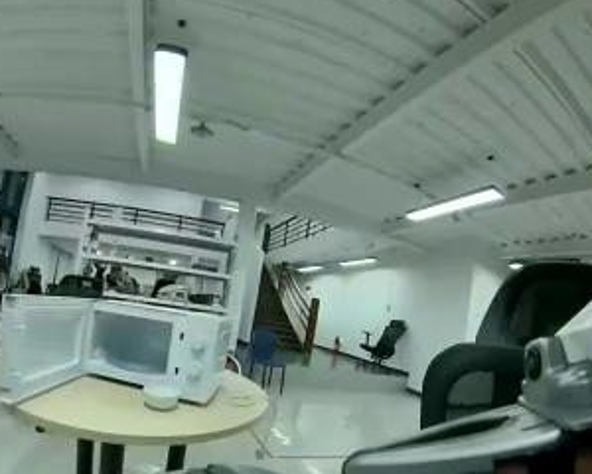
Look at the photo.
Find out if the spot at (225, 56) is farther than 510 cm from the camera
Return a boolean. False
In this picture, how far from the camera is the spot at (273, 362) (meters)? 3.804
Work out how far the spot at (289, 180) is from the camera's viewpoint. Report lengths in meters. 4.266
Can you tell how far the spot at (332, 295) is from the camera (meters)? 6.807
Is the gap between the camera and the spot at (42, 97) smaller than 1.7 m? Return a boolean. False
